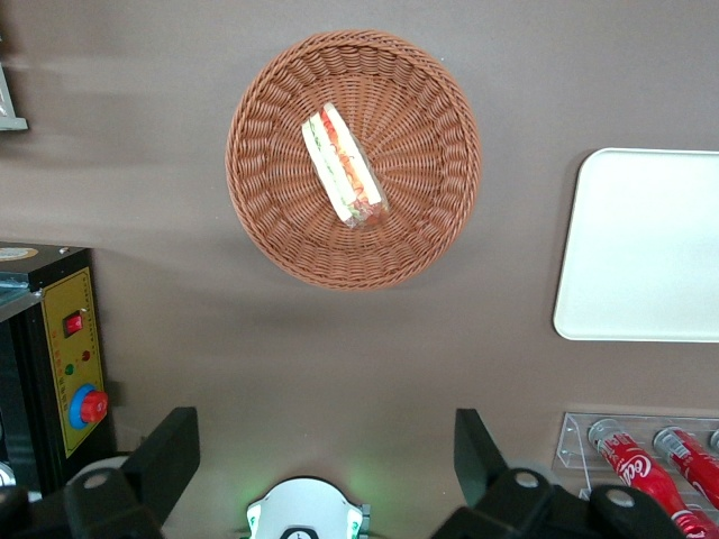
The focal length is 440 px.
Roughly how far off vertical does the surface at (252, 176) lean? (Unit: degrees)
32
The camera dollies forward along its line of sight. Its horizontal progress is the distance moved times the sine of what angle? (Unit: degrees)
17
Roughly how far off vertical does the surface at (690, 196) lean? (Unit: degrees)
90
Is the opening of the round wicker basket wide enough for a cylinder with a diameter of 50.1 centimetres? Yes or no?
no
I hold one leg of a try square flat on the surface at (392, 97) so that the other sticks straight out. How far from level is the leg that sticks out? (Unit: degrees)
87
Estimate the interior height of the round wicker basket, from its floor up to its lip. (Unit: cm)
4.4
